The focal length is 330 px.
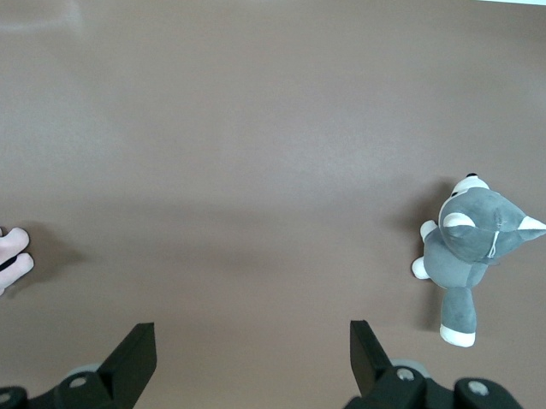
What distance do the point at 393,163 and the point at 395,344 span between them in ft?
1.155

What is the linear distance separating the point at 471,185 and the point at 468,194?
0.032 metres

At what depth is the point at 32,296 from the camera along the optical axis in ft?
2.189

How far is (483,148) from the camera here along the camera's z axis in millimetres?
606

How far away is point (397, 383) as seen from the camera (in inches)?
3.91

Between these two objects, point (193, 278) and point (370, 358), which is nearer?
point (370, 358)

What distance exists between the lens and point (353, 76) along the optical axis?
0.607 metres

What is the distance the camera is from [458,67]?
1.959 feet

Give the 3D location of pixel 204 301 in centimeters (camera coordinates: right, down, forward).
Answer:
(-13.4, 19.2, 65.3)

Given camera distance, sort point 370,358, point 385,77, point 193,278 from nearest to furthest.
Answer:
point 370,358 < point 385,77 < point 193,278

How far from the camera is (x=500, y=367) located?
63.7 cm

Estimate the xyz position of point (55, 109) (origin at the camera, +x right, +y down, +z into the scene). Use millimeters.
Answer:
(-420, -184, 635)

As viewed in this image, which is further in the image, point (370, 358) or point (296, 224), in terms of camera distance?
point (296, 224)

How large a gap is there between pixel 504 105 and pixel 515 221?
0.837 ft

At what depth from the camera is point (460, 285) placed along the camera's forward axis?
0.545m

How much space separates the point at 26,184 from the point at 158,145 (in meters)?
0.277

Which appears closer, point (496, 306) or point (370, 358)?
point (370, 358)

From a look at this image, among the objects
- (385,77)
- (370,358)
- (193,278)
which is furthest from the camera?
(193,278)

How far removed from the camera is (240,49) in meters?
0.612

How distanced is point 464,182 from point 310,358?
1.418 feet

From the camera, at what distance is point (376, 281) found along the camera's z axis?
63.5 centimetres

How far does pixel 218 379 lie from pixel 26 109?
65.1cm

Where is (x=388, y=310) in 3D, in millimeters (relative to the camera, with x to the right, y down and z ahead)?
(225, 205, 638)
